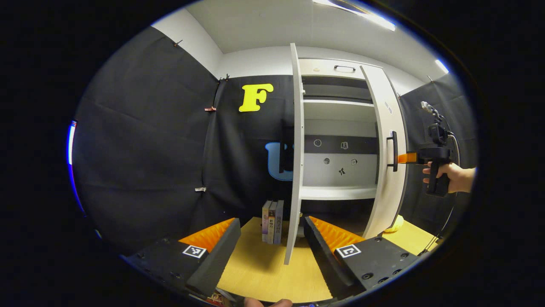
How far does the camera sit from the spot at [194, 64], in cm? 72.3 cm or so.
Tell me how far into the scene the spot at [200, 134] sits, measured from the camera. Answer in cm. 96.0 cm or so.
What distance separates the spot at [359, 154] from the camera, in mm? About 751 mm.
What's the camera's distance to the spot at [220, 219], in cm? The camera is 100.4 cm from the spot at [220, 219].
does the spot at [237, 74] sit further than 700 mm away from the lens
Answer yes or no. yes
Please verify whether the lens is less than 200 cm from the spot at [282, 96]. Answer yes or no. yes
